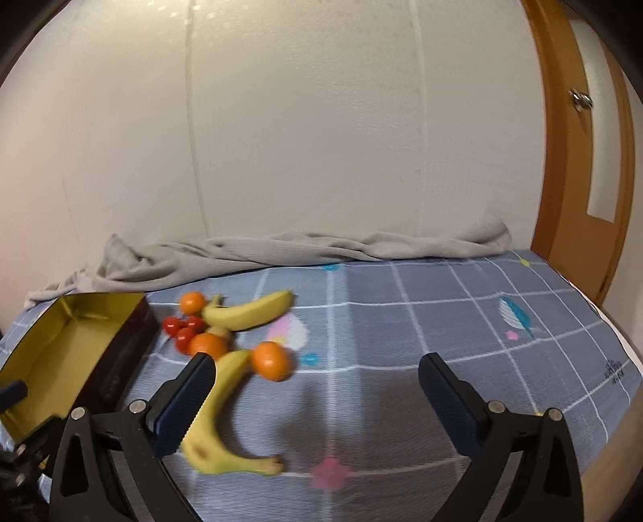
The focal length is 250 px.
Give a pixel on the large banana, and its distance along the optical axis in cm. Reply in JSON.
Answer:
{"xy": [213, 418], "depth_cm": 16.8}

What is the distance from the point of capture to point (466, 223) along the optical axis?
16.83 inches

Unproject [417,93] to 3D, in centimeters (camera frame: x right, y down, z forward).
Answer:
(16.9, -31.3, 30.1)

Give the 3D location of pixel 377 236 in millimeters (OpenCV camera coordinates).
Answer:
(109, -77, 427)

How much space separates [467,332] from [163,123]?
571 mm

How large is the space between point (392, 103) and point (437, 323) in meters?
0.346

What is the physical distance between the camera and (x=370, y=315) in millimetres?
303

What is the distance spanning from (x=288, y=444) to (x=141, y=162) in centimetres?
49.8

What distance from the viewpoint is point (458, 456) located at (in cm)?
14.0

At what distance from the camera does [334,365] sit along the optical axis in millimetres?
240

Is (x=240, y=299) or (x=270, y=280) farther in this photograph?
(x=270, y=280)

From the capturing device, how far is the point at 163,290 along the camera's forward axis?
0.373 meters

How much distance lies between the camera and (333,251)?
1.296 feet

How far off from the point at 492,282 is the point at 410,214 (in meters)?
0.193

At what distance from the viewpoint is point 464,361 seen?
22.6cm

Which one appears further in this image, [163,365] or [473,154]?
[473,154]

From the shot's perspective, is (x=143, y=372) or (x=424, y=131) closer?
(x=143, y=372)

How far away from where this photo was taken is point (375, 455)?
0.512 ft
